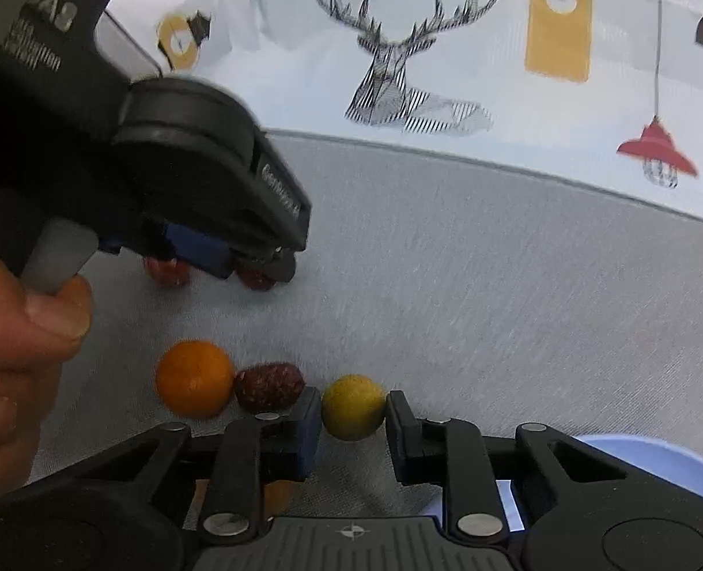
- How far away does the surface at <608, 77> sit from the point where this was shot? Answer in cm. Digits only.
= 30.5
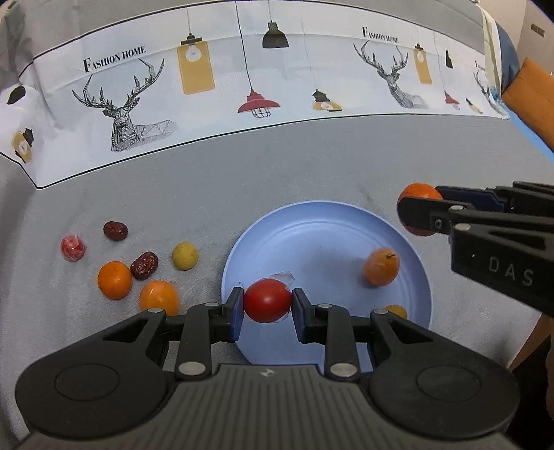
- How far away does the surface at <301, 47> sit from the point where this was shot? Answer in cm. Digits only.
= 44.0
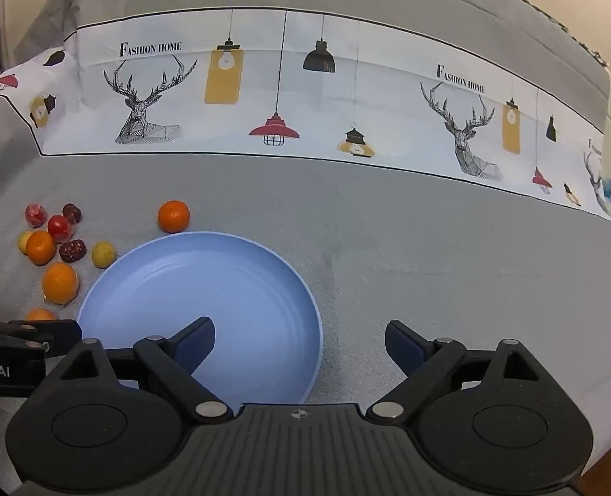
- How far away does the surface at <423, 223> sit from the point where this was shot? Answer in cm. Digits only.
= 37.1
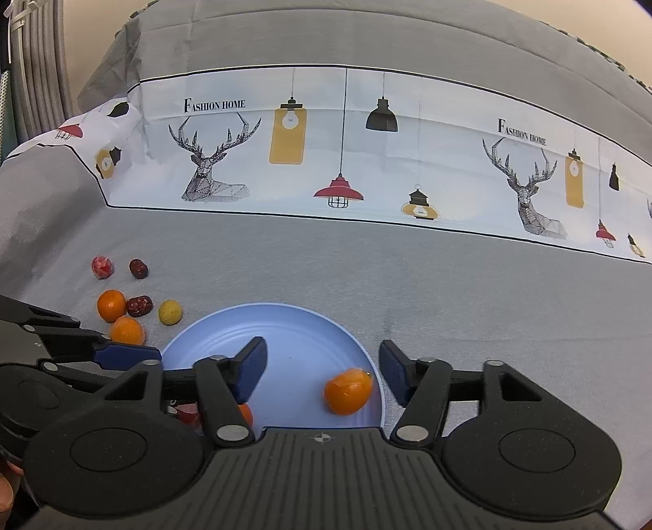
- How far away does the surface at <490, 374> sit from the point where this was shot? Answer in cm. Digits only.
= 7.9
